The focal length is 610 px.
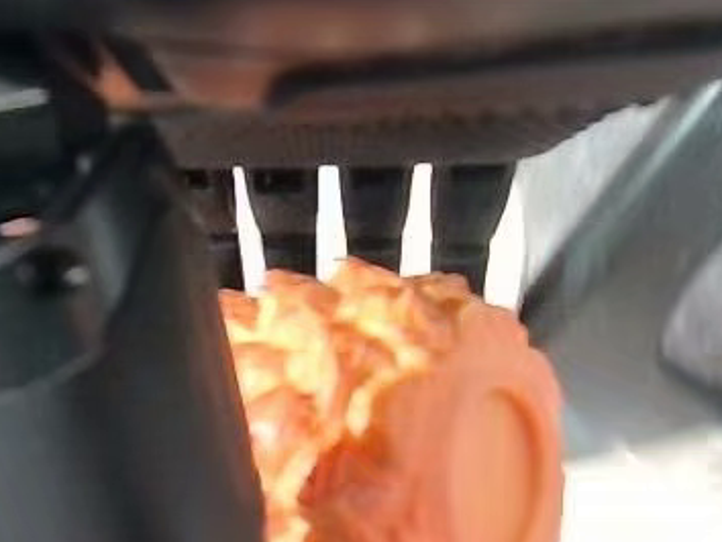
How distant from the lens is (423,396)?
100 millimetres

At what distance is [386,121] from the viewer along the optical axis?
0.067 meters

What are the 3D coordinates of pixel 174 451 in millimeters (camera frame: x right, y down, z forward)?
(-16, 16, 51)

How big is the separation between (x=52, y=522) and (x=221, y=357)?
0.79 inches

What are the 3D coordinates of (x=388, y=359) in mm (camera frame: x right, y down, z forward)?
(5, 15, 105)

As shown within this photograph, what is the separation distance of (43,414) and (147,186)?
1.9cm

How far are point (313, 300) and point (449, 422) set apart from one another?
3.4cm

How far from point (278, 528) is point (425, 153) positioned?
0.059 metres

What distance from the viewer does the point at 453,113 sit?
0.065 m

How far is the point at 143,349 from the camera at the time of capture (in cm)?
4.7

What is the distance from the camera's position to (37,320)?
41 mm

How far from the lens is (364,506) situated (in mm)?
92

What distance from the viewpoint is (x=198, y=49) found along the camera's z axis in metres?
0.049

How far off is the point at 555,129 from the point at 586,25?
2.4 centimetres

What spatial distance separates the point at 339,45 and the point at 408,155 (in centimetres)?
3.1

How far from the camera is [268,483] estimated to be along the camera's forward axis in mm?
94

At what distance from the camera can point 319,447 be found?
9.7 cm

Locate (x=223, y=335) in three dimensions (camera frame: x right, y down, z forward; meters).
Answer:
(-0.013, 0.006, 0.059)
